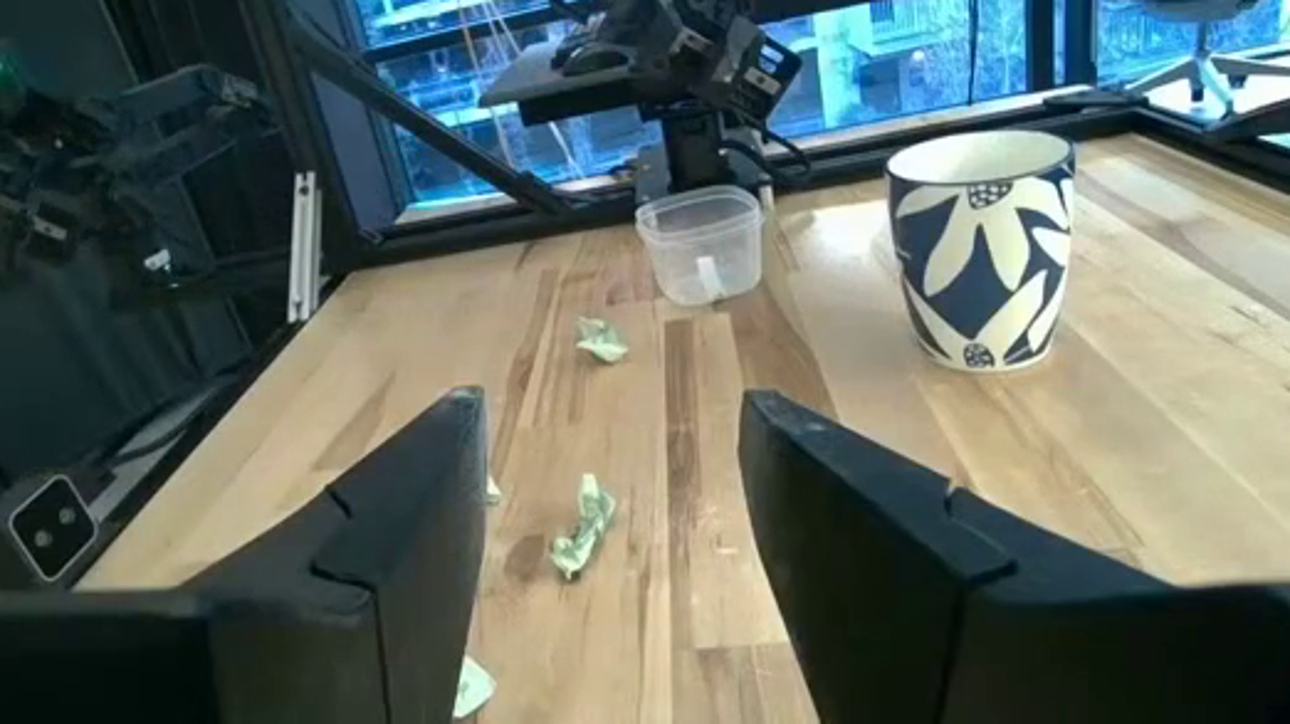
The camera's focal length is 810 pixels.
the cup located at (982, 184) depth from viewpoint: 14 in
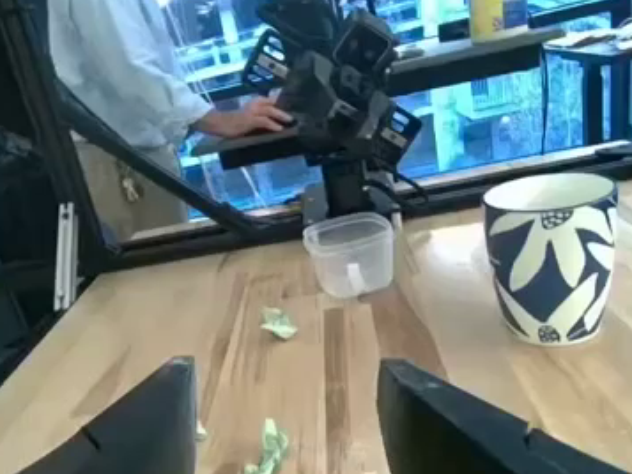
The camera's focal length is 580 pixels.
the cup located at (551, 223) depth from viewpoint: 15 in
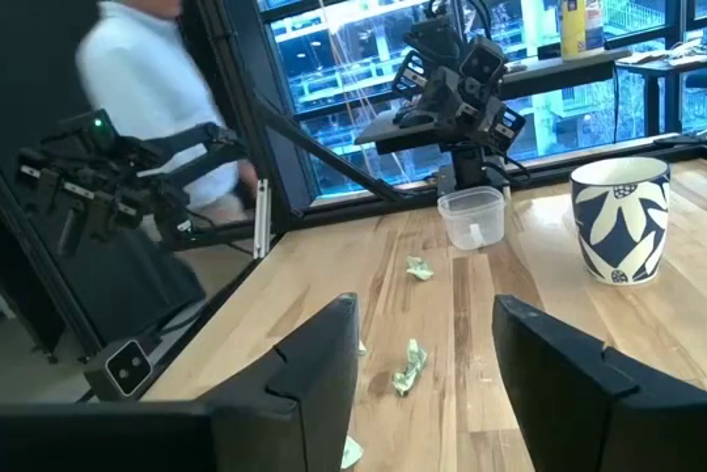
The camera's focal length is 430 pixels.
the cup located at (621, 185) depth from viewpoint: 14 in
